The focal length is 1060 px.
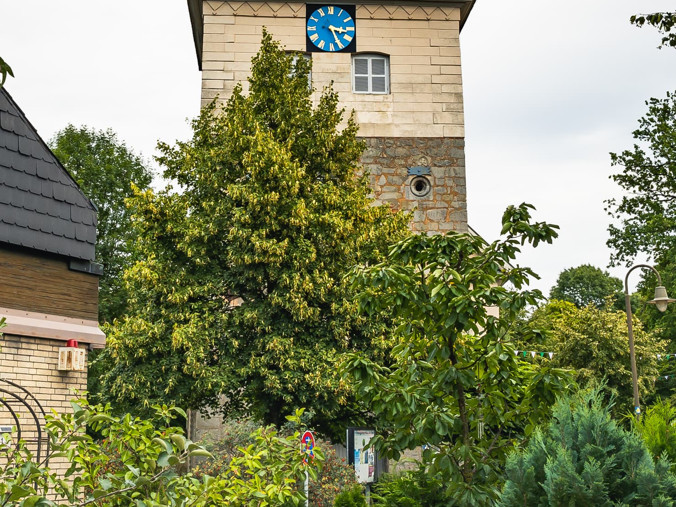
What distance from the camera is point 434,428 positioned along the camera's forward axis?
8011 mm

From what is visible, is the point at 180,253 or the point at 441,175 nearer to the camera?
the point at 180,253

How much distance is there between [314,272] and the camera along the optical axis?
20713 millimetres

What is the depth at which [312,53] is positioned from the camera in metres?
30.6

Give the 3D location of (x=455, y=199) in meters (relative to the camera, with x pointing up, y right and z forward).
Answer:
(1.53, 3.25, 29.74)

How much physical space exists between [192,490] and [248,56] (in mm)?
27090

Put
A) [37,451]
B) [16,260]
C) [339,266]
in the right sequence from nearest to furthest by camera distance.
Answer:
[37,451]
[16,260]
[339,266]

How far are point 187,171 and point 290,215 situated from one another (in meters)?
2.61

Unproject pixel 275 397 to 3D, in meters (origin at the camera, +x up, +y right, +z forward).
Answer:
(-2.67, -1.21, 20.64)

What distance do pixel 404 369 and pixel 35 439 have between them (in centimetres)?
540

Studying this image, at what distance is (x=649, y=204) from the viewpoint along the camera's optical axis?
44.7m

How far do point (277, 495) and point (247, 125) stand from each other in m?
17.0

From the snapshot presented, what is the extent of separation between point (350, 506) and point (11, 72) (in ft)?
32.5

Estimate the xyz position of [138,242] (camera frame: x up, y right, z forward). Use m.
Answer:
(0.24, -4.00, 21.34)

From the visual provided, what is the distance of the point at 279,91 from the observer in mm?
21727

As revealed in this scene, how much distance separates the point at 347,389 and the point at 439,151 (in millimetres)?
11951

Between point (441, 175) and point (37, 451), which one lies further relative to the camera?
point (441, 175)

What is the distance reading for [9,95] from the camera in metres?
12.6

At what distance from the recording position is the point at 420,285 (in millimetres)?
8017

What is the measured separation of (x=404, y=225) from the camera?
21.8 m

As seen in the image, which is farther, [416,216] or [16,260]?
[416,216]

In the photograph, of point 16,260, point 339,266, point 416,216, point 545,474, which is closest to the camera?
point 545,474

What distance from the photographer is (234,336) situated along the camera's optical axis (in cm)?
2073
